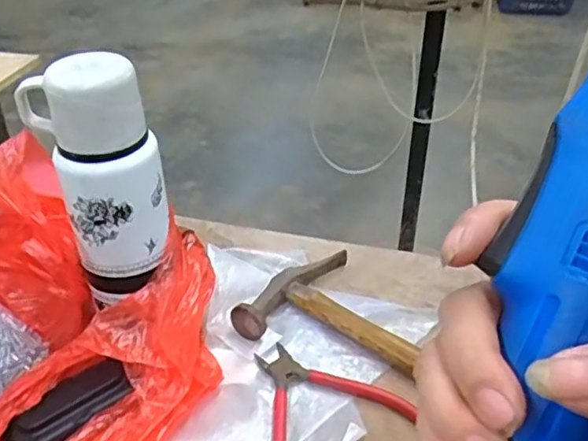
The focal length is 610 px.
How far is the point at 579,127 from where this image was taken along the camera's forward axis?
0.556 ft

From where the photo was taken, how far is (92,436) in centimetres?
44.5

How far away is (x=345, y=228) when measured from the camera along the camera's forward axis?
1.981 meters

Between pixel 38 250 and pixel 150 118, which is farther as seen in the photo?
pixel 150 118

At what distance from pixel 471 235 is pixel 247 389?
0.357 m

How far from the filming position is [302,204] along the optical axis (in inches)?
78.90

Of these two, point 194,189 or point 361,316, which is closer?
point 361,316

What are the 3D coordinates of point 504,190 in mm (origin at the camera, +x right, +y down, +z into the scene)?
(856, -120, 2507)

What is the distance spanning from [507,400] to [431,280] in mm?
451

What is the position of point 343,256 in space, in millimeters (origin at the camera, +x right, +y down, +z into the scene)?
(50, 36, 619)

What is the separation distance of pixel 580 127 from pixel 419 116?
1.215 m

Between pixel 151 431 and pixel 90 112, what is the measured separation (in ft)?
0.762

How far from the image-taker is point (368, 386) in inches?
19.32

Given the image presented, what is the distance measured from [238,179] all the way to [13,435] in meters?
1.870

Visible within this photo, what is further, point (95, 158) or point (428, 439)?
point (95, 158)

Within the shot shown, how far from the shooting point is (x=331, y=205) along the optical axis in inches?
78.75

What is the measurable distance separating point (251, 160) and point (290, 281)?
1.866 meters

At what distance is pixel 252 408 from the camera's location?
0.486m

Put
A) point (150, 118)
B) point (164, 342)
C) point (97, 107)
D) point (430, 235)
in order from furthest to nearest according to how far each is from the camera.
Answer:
point (150, 118) > point (430, 235) > point (164, 342) > point (97, 107)

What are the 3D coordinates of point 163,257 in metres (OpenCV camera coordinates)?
(-0.102, 0.028, 0.471)

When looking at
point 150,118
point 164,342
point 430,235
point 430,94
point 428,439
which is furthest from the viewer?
point 150,118

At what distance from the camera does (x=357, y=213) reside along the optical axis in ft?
6.643

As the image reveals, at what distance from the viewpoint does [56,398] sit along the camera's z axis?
18.24 inches
